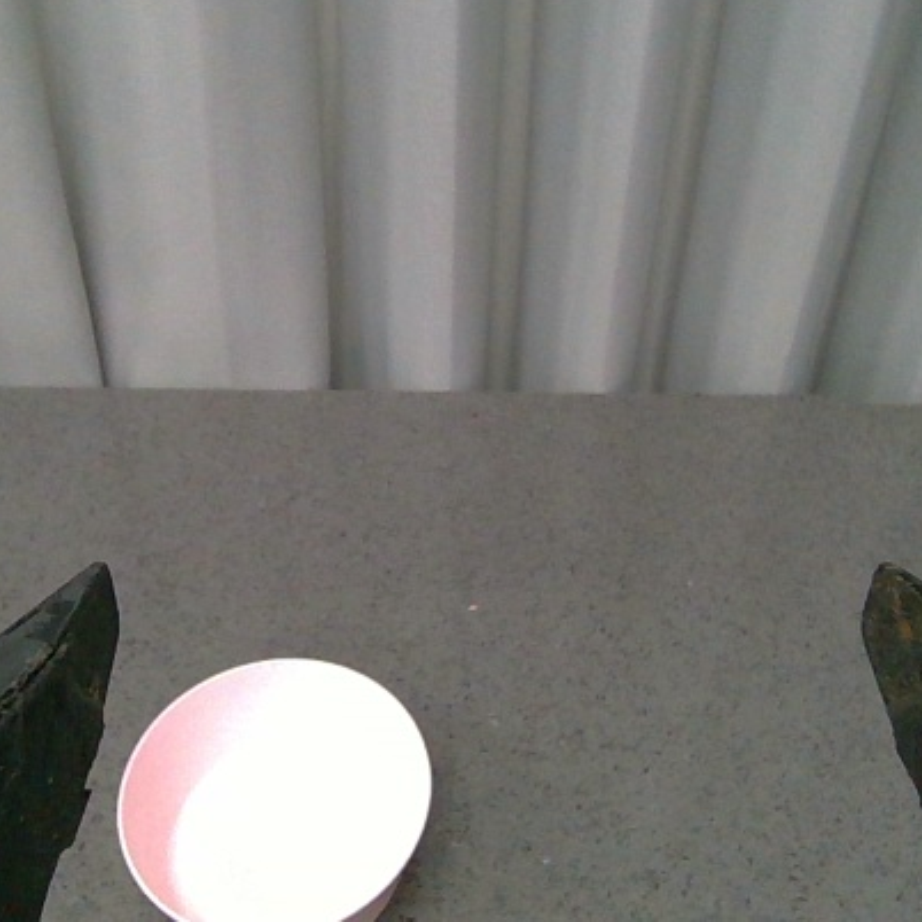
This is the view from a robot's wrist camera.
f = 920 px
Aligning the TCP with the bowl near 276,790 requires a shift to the left.
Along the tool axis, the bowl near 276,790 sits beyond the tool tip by 18.8 centimetres.
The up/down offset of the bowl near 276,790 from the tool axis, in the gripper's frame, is 29.7 centimetres down.
